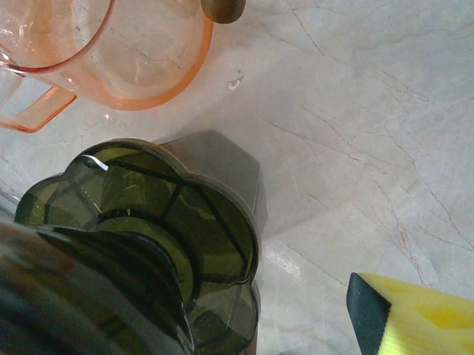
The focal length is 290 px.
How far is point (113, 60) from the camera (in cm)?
18.9
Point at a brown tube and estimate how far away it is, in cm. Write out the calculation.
Pixel: (223, 11)
Opposite edges: (204, 11), (242, 11)
Apparent size = 242 − 204 = 38 px
True size ≈ 1.8 cm
Distance = focal length × true size ÷ apparent size = 290 × 1.8 ÷ 38 = 13.7 cm
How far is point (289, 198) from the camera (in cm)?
19.3
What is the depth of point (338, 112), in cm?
17.6
